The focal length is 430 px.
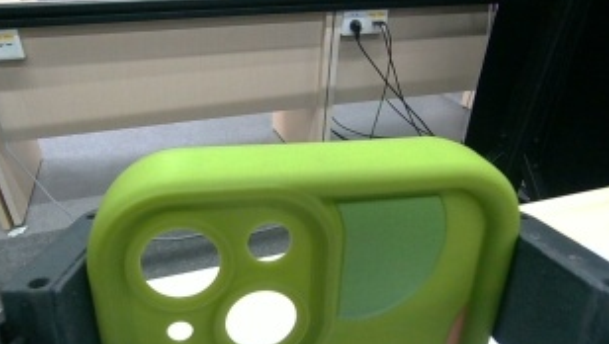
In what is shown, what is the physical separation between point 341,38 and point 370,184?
1.579m

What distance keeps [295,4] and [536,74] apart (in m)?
0.744

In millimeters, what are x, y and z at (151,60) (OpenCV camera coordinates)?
(-513, -373, 1413)

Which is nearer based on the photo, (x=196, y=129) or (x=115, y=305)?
(x=115, y=305)

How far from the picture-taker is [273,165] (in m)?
0.074

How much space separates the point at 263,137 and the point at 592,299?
2206mm

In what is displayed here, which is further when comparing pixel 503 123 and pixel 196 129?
pixel 196 129

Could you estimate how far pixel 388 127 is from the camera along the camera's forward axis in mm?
2205

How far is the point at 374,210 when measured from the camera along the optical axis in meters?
0.077

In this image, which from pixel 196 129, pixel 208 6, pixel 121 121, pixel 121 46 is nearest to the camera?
pixel 208 6

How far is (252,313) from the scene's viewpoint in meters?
0.356

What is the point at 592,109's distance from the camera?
1265 mm

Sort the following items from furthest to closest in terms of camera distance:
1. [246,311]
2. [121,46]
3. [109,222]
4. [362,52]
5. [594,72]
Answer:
[362,52] > [121,46] > [594,72] > [246,311] > [109,222]

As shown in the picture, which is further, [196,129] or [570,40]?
[196,129]

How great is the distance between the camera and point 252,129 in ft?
7.654

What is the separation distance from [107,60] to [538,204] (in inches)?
51.09

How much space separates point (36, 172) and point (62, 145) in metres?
0.332

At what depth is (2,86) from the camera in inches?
50.78

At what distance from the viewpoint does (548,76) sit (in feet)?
4.232

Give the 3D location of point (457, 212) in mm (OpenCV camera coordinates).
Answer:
(28, 8, 81)

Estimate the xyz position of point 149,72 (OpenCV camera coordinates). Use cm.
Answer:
(-52.7, -33.9, 143.1)

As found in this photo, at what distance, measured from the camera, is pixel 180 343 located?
0.256 feet
